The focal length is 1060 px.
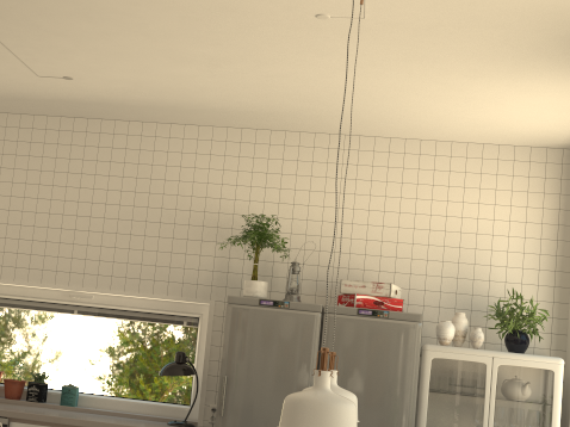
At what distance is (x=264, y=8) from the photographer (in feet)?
15.1

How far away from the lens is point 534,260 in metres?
6.77

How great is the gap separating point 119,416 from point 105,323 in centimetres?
65

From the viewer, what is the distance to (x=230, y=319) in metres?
6.33

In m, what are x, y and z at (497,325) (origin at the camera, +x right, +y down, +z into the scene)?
(1.25, 0.66, 6.44)

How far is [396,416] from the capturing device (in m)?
6.18

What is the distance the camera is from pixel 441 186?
687 cm

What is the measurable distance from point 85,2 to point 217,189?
247cm

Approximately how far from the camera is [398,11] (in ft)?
14.8

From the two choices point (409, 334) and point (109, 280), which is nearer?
point (409, 334)

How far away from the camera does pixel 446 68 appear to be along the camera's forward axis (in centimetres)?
529

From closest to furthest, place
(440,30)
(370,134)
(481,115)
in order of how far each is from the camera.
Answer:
1. (440,30)
2. (481,115)
3. (370,134)

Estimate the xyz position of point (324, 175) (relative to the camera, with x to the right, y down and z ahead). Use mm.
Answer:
(253, -243, 6936)

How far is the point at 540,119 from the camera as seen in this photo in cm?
617

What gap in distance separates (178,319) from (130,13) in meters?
2.78

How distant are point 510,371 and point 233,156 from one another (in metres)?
2.20

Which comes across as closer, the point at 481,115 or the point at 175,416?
the point at 481,115

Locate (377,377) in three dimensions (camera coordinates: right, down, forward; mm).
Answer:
(528, 950, 6218)

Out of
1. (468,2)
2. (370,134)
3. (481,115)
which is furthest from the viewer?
(370,134)

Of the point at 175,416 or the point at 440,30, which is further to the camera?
the point at 175,416

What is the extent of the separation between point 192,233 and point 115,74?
56.5 inches

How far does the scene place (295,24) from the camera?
4770mm

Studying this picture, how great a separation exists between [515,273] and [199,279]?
1.98 meters
